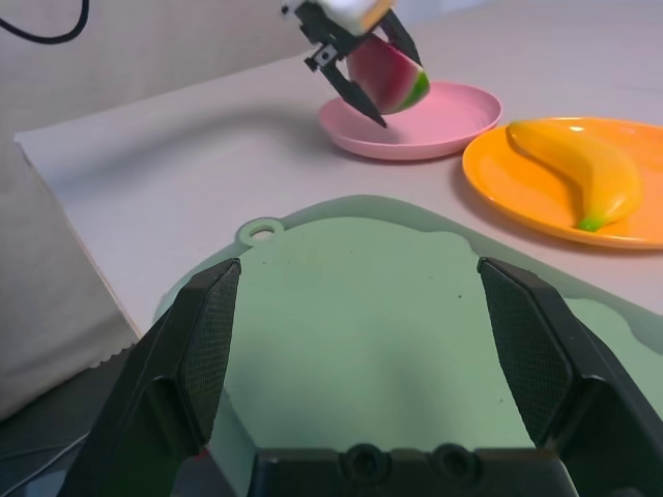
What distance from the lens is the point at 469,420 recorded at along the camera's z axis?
184mm

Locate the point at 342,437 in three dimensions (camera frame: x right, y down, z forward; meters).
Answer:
(0.008, 0.087, 0.187)

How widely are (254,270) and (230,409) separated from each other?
9.7 cm

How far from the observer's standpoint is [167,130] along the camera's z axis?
49.0 cm

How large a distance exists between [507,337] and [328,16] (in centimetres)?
28.6

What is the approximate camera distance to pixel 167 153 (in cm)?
43.8

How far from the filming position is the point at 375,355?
219 millimetres

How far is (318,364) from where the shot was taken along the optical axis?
0.720 feet

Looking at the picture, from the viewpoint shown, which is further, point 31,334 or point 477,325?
point 31,334

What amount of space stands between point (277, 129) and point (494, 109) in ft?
0.76

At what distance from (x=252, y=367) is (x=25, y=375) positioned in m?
0.99

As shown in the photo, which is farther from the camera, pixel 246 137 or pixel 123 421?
pixel 246 137

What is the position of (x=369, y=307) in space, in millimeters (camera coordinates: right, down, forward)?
(26, 35, 244)

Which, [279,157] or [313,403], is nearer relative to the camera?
[313,403]

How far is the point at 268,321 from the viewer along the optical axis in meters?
0.24

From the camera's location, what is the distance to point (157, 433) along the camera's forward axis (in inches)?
3.14

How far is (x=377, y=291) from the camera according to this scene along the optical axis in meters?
0.25
